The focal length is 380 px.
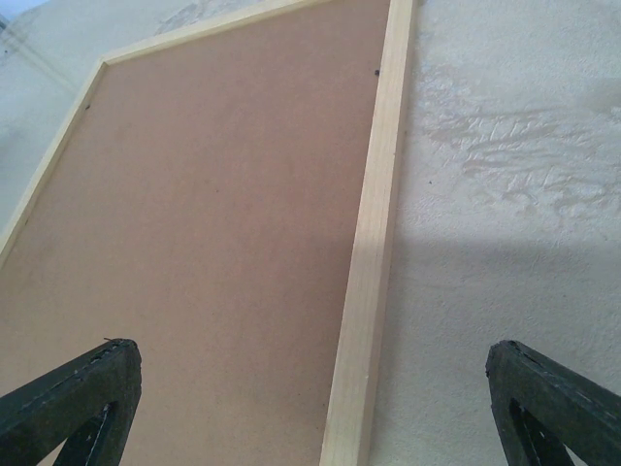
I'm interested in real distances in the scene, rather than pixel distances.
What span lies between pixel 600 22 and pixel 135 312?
312 millimetres

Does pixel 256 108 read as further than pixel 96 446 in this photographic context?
Yes

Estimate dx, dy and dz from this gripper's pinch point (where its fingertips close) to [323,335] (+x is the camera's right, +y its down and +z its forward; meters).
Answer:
(0.005, 0.015, 0.082)

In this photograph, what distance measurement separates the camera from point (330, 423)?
15.7 cm

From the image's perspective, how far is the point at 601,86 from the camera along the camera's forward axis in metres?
0.183

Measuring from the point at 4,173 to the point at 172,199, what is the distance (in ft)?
0.888

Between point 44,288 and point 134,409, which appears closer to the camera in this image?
point 134,409

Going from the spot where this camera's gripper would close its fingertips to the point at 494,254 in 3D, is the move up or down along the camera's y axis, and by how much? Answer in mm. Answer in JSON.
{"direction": "up", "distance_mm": 23}

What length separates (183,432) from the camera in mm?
189

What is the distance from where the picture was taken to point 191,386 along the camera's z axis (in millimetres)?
199

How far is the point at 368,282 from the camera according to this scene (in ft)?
0.577

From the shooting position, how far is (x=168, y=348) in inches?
8.54

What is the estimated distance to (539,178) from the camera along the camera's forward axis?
0.176 m

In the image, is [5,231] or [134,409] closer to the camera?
[134,409]

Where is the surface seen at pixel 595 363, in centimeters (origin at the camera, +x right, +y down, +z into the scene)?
(10.4, 4.9, 13.8)

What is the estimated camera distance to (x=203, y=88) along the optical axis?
1.051 feet

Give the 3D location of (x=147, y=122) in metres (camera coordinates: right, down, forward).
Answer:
(-0.143, -0.095, 0.332)

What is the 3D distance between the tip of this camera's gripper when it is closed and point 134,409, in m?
0.046

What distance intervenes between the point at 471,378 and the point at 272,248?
0.116 m

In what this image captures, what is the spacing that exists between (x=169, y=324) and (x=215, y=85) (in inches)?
7.75

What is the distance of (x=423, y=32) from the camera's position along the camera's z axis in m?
0.246

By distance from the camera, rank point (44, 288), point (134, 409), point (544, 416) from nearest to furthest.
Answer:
point (544, 416) < point (134, 409) < point (44, 288)

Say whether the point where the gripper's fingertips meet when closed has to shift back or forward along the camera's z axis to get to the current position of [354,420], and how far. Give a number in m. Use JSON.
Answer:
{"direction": "forward", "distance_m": 0.058}

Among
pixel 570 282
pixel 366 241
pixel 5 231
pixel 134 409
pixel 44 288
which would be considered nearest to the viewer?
pixel 134 409

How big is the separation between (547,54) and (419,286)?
0.146 metres

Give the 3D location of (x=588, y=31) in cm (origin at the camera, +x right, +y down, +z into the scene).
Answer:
(14.7, -10.5, 19.9)

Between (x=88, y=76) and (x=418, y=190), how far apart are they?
0.416 meters
